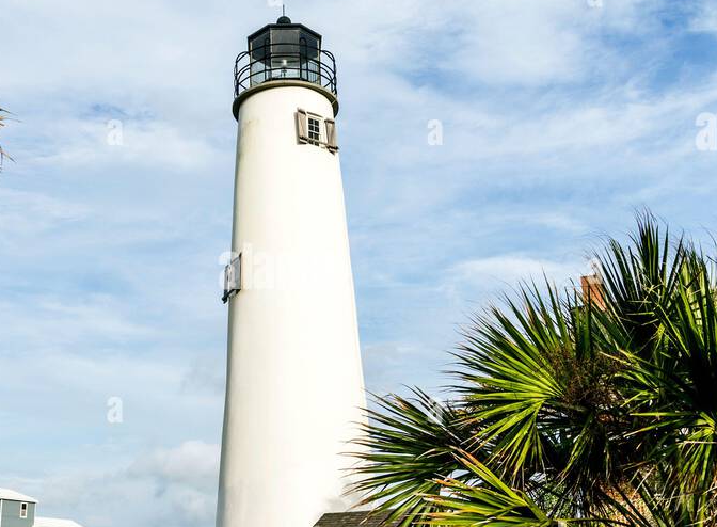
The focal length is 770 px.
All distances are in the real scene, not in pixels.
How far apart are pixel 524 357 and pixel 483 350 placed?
1.23ft

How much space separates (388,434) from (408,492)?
619mm

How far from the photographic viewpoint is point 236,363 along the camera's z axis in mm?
26703

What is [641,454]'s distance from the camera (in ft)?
22.4

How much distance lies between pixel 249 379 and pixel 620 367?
67.4 feet

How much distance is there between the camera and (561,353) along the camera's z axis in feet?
22.7

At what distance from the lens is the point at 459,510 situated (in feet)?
19.4

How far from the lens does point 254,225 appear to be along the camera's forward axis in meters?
27.7

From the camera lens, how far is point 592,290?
7523 mm

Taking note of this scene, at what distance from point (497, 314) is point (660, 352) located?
4.42 ft

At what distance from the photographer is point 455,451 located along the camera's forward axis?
21.5 ft

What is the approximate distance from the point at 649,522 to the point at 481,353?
1.90 m

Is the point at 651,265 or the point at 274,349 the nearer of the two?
the point at 651,265

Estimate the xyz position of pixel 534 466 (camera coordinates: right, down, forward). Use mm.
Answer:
(1540, 1818, 6970)

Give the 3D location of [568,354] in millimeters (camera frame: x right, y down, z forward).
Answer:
(1802, 811, 6943)

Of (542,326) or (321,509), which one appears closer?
(542,326)

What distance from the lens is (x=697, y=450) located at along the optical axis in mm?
5829

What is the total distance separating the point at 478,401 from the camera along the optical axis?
23.1 ft

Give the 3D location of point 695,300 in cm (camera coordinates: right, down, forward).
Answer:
(277, 33, 677)

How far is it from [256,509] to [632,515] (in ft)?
65.7
